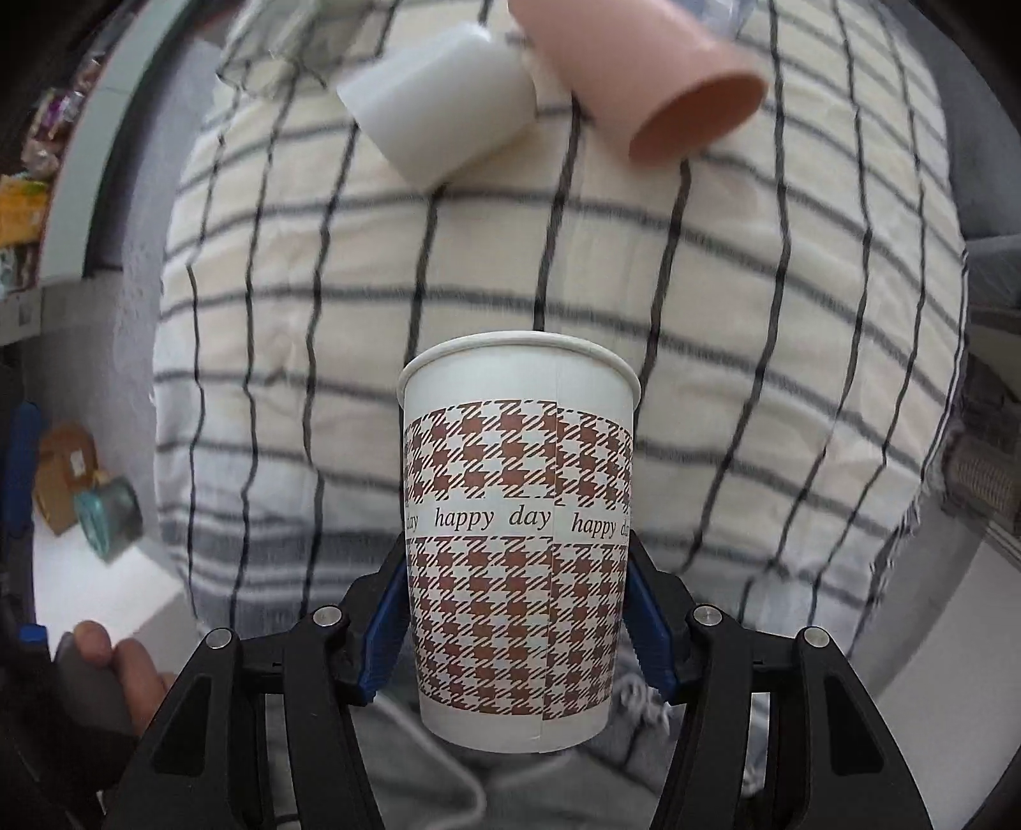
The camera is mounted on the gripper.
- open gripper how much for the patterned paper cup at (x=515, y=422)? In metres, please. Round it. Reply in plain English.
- 0.05 m
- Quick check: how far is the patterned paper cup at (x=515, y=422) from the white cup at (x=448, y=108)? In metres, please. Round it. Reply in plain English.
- They're about 0.12 m apart.
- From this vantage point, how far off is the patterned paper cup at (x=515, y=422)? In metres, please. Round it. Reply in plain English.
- 0.08 m, roughly.
